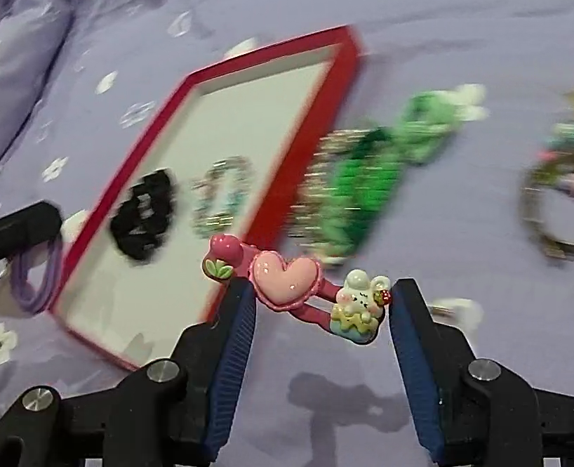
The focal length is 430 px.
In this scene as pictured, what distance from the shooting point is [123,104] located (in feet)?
1.65

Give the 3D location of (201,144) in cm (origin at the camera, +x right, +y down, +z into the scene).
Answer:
(-7.8, -7.9, 37.9)

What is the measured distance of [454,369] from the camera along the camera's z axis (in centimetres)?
8.3

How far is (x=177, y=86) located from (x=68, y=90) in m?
0.29

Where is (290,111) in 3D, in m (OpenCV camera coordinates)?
(0.002, -0.096, 0.331)

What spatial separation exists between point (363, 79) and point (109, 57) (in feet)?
1.52

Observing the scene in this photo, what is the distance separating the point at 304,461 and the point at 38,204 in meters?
0.17

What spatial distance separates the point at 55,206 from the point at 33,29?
68.3 centimetres

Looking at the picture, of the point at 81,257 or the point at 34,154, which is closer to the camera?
the point at 81,257

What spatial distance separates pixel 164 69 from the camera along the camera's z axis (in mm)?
501

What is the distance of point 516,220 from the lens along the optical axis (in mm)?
195

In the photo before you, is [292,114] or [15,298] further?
[292,114]

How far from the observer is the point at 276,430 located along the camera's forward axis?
0.18 meters

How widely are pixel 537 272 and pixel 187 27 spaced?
50.7 centimetres

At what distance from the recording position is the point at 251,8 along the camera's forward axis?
17.92 inches

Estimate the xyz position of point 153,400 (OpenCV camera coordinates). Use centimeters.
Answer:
(-2.5, 3.2, 7.4)

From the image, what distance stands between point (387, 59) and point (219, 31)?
0.834 ft

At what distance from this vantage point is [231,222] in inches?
11.41

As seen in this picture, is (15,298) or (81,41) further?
(81,41)

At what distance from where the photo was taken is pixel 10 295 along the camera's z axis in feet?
0.61

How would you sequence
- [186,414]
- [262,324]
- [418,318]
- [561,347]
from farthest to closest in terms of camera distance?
1. [262,324]
2. [561,347]
3. [418,318]
4. [186,414]

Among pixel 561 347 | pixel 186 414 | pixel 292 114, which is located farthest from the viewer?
pixel 292 114

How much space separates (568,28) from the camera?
0.23m
